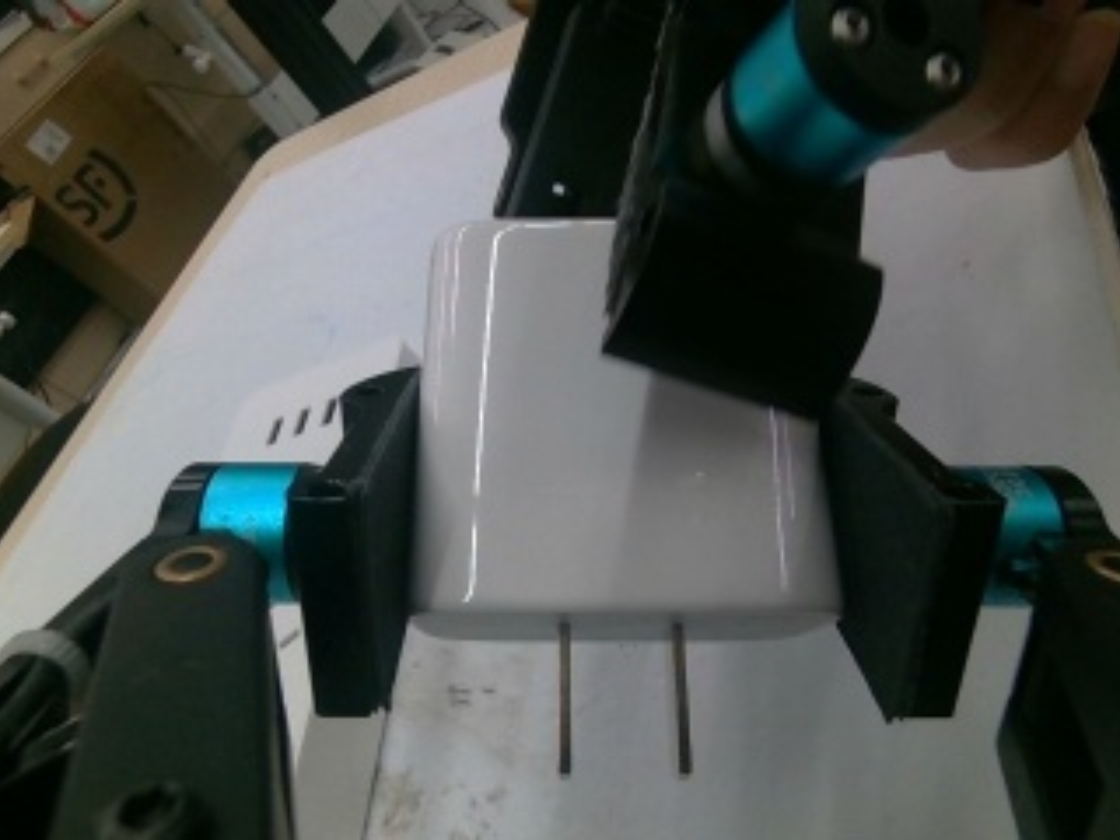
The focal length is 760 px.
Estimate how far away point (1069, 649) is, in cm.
6.1
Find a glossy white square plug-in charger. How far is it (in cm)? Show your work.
Pixel: (621, 498)
Edges: (421, 430), (813, 430)
Span in pixels = 813 - 421 = 392 px
Physical span ≈ 4.7 cm
Distance from the camera = focal length × physical span / span in pixels = 760 × 4.7 / 392 = 9.1 cm
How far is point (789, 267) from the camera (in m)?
0.091
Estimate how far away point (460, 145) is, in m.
0.445
